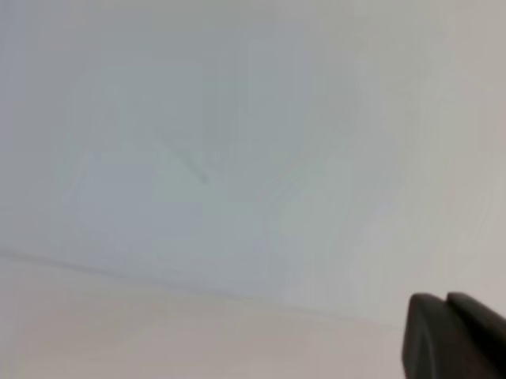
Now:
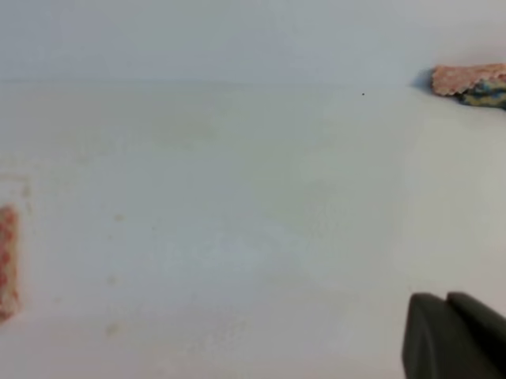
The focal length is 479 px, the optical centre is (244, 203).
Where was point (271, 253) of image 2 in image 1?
out of view
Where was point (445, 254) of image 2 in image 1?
out of view
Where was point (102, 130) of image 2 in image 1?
out of view
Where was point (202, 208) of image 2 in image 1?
out of view
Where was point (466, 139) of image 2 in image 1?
out of view
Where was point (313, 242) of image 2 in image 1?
out of view
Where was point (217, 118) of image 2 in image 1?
out of view
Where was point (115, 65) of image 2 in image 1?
out of view
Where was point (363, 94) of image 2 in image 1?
out of view
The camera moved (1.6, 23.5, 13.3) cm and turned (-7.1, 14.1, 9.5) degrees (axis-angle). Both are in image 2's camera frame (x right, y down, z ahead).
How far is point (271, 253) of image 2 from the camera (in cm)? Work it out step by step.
In image 1: out of view, so can't triangulate
Depth by eye ≈ 17.3 cm
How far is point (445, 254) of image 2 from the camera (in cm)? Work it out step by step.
In image 1: out of view, so can't triangulate
Depth by eye ≈ 17.6 cm
